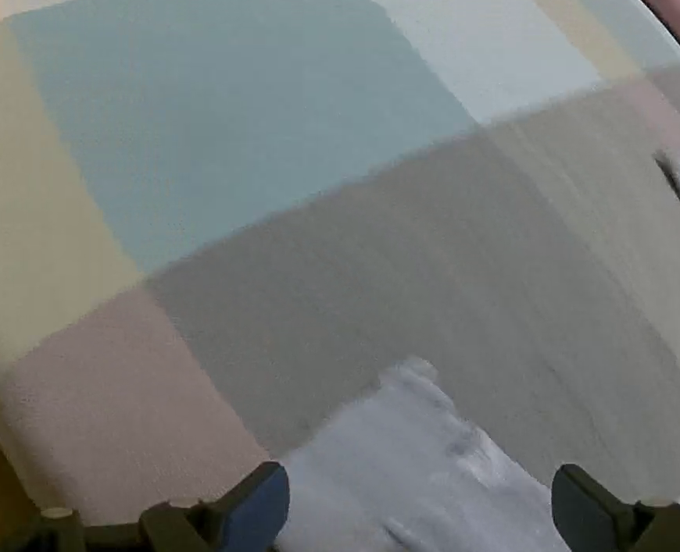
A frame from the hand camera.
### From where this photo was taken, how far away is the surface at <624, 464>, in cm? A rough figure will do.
It's 24 cm away.

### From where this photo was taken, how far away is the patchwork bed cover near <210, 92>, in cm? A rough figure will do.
It's 25 cm away.

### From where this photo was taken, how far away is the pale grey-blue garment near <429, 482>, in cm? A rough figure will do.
It's 19 cm away.

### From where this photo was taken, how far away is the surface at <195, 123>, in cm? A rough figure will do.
It's 24 cm away.

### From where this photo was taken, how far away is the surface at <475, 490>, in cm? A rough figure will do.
It's 20 cm away.

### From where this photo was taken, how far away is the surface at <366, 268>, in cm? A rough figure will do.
It's 23 cm away.

